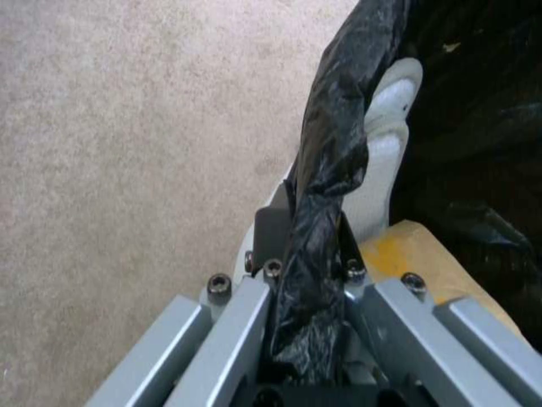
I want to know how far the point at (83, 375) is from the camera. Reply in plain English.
Close to 303 mm.

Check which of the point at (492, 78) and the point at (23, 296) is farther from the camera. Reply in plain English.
The point at (23, 296), by depth.

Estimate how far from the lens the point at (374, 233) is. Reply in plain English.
Looks like 190 mm.

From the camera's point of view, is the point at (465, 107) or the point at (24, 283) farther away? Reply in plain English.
That's the point at (24, 283).

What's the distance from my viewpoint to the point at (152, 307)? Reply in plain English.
About 344 mm from the camera.

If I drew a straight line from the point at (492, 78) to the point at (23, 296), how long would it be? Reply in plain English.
Roughly 456 mm.

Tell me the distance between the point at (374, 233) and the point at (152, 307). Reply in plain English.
Around 278 mm, point to point.

